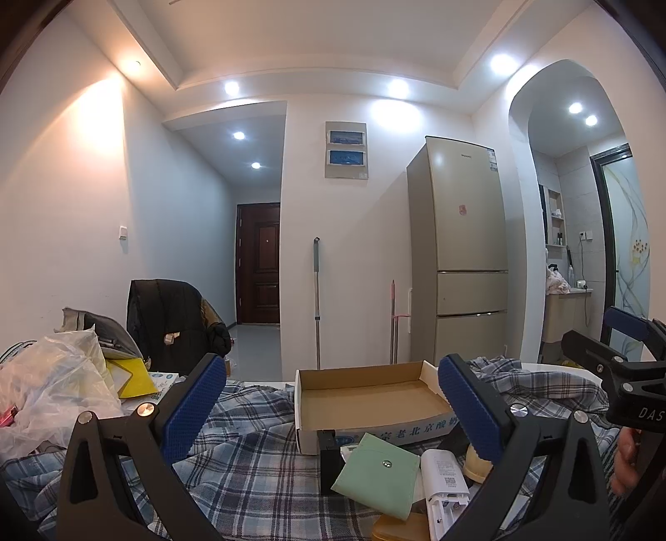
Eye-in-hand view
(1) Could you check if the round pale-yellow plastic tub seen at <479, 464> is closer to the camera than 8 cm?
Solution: no
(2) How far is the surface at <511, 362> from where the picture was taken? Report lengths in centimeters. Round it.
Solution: approx. 41 cm
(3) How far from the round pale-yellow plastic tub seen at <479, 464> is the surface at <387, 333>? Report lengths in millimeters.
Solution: approx. 1638 mm
